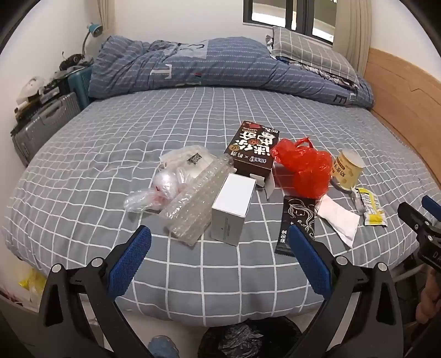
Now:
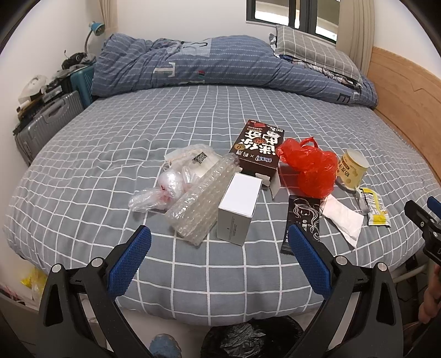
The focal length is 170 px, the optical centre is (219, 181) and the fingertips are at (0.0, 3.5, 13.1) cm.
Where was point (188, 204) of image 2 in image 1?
[182, 204]
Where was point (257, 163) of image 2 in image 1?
[251, 164]
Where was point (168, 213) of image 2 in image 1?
[162, 213]
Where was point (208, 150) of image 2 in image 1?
[203, 151]
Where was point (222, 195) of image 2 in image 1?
[216, 195]
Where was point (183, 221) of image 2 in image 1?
[177, 221]
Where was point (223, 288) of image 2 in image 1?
[218, 288]
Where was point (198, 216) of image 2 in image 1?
[192, 216]
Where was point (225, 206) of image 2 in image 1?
[219, 206]
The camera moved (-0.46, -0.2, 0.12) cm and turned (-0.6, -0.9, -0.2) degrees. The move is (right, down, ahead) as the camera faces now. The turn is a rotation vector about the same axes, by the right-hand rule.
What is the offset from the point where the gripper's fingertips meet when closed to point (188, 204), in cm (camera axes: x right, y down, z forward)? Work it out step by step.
Match in image 1: (182, 204)
Lens distortion: small
Corrected for the turn = (182, 204) rotated by (0.6, 0.9, 0.2) degrees = (185, 202)
Shift in x = 185 - 188 = -3 px, too small to triangulate
Depth ≈ 20.3 cm
Right of the camera = (x - centre x) * depth / focal length = (188 - 219) * 20.3 / 170 = -3.7 cm
Down from the camera = (y - centre y) * depth / focal length = (204 - 181) * 20.3 / 170 = 2.7 cm
Offset = (right, down, depth) - fingertips = (-3.7, 2.7, 20.3) - (0.0, 3.5, 13.1) = (-3.7, -0.8, 7.2) cm
Would the fingertips close on that exact spot? no
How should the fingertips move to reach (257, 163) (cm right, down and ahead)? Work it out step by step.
Match in image 1: (251, 164)
Lens distortion: small
Corrected for the turn = (251, 164) rotated by (0.6, 0.9, 0.2) degrees = (254, 162)
Shift in x = 254 - 257 = -3 px, too small to triangulate
Depth ≈ 28.7 cm
Right of the camera = (x - centre x) * depth / focal length = (257 - 219) * 28.7 / 170 = 6.4 cm
Down from the camera = (y - centre y) * depth / focal length = (163 - 181) * 28.7 / 170 = -3.0 cm
Offset = (right, down, depth) - fingertips = (6.4, -3.0, 28.7) - (0.0, 3.5, 13.1) = (6.4, -6.5, 15.6) cm
Would the fingertips close on that exact spot? no
